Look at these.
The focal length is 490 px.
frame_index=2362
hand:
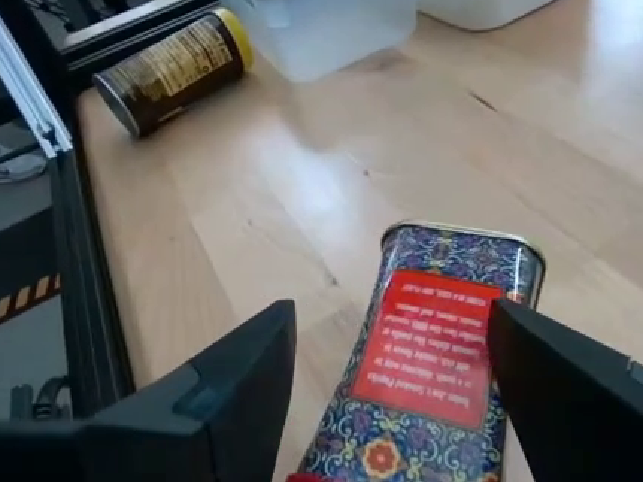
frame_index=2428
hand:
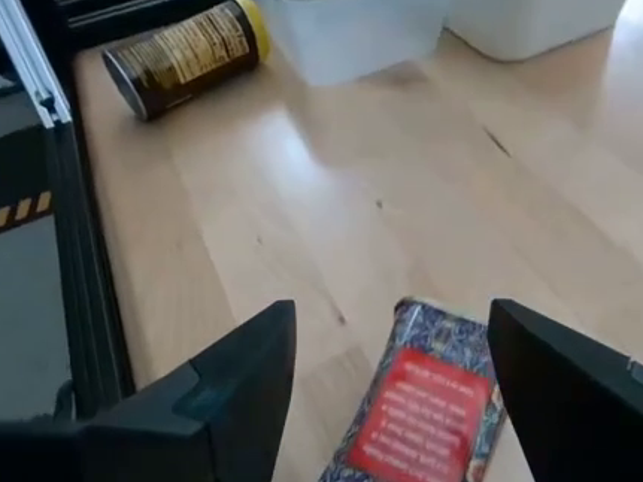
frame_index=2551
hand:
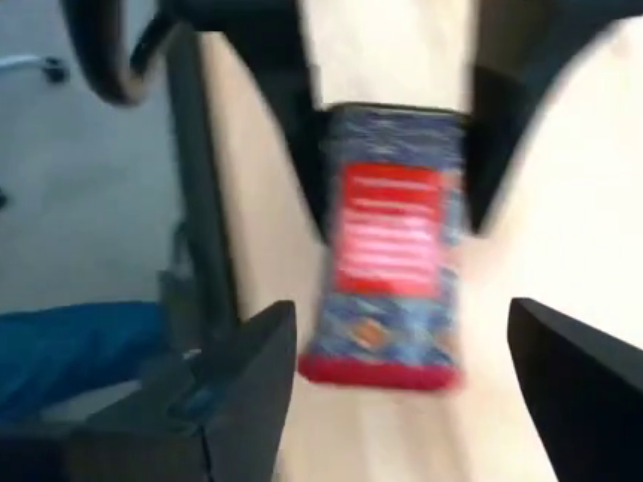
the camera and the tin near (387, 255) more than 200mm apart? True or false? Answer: false
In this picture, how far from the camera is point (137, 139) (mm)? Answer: 1233mm
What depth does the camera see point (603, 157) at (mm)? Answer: 237mm
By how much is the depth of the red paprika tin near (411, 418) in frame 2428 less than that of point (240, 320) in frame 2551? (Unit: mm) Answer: 135mm
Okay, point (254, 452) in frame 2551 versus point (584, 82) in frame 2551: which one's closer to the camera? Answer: point (254, 452) in frame 2551
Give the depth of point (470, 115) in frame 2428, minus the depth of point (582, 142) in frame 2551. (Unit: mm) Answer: 72mm
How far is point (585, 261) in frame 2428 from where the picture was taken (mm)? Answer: 231mm
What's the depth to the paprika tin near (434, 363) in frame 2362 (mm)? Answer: 107mm
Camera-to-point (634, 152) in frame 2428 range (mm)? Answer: 273mm
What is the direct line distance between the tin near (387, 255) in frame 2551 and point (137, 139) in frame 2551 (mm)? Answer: 1226mm
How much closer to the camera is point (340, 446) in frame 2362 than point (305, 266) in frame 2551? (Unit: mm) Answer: 162mm
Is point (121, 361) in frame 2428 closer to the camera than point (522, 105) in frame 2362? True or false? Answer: true
